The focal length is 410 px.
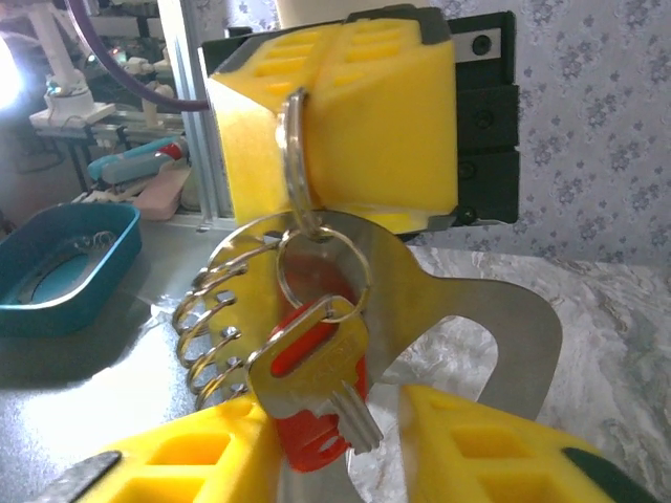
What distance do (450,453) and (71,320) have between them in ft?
1.820

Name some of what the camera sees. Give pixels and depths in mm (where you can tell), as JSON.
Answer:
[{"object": "wire coil", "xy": [187, 334]}, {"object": "key", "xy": [315, 362], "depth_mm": 75}, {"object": "keyring", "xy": [293, 157]}, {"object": "flat tag", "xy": [493, 325]}, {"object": "small ring", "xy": [323, 267]}]

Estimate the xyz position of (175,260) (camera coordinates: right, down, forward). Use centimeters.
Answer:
(-25.5, 1.3, 64.5)

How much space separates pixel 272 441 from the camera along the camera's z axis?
7.9cm

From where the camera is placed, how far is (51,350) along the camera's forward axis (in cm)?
49.5

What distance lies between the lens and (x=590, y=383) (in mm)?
470

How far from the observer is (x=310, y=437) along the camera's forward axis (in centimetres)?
8.3

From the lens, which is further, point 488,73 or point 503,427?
point 488,73

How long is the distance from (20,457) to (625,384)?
0.646m

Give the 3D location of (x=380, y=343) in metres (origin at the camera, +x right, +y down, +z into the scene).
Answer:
(0.009, 0.019, 0.084)

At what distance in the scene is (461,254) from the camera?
679mm

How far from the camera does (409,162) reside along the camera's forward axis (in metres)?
0.073

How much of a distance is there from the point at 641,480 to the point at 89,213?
2.609 ft

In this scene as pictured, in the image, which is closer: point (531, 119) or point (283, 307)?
point (283, 307)

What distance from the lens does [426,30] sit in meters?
0.087

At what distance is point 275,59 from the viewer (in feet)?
0.288

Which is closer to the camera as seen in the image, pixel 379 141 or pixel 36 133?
pixel 379 141

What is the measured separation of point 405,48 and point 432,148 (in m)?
0.020
